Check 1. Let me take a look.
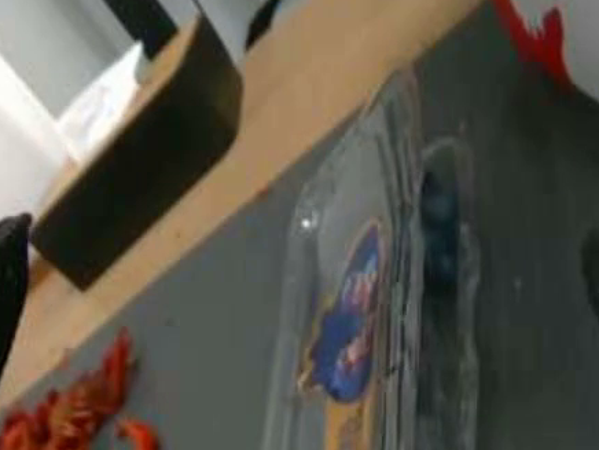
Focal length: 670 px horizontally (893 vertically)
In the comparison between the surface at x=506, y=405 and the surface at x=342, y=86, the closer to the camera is the surface at x=506, y=405.
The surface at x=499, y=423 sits 27 cm from the camera.
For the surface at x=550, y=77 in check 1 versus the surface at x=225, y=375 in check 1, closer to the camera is the surface at x=550, y=77 in check 1.
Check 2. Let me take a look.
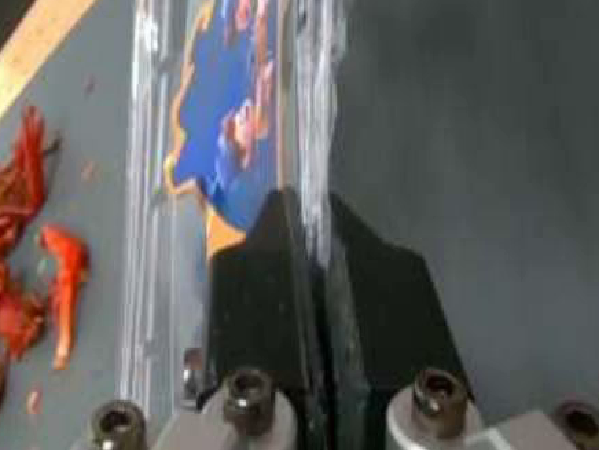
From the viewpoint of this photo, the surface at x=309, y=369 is 10 cm away.
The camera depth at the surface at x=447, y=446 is 9 cm.
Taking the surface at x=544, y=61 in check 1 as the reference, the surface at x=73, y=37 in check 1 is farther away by 61 cm.
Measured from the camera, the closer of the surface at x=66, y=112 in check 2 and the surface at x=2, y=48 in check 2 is the surface at x=66, y=112 in check 2.
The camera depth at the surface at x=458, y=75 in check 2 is 20 cm.
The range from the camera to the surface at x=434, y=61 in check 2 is 21 cm.
